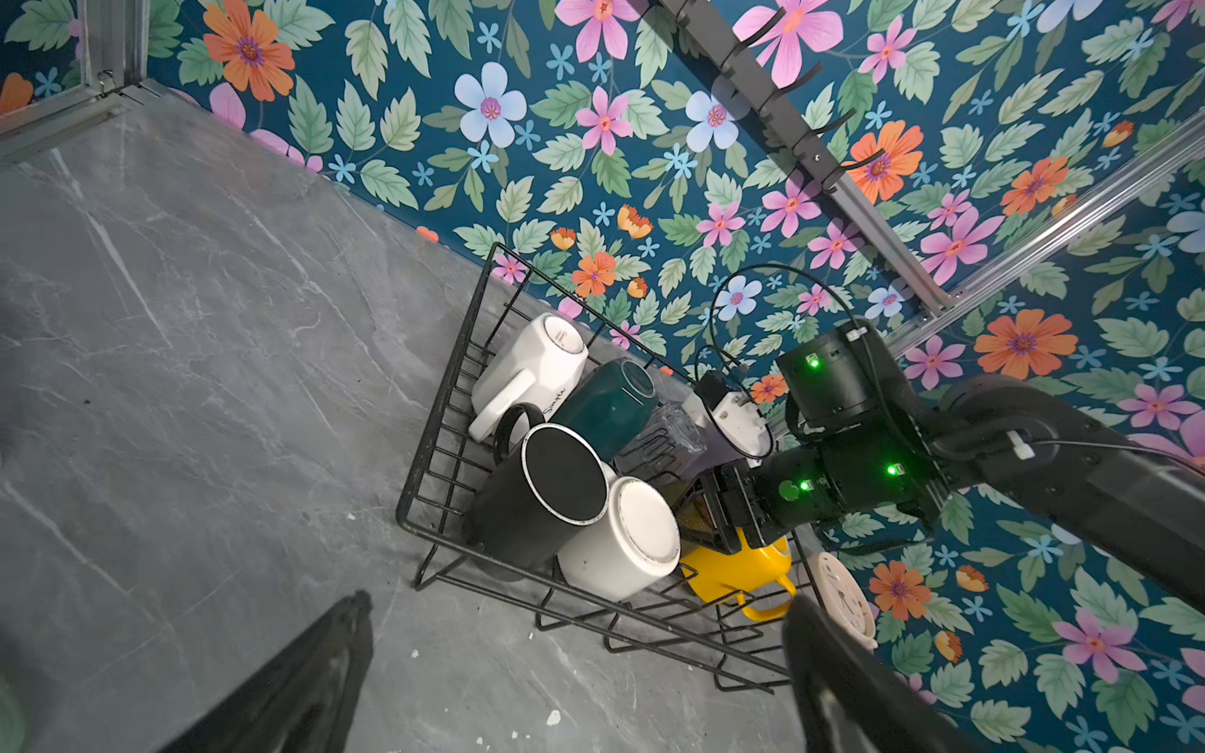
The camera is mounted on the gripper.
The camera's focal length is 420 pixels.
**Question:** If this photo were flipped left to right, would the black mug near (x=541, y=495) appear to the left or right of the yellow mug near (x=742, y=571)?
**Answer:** right

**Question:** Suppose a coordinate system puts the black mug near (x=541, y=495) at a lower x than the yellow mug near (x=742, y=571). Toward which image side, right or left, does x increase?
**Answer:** right

